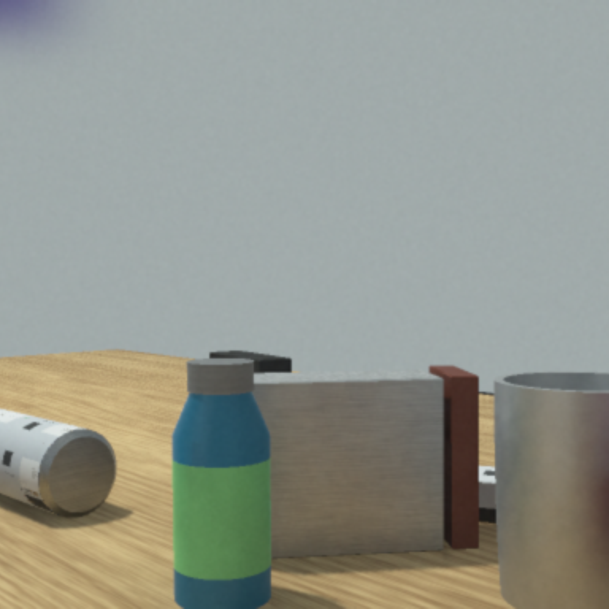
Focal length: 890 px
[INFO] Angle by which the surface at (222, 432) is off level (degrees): 67
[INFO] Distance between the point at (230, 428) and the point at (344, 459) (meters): 0.096
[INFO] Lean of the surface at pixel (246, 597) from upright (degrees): 0
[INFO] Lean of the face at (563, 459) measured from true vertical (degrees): 1
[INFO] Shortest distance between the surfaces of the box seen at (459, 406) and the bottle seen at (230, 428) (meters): 0.110
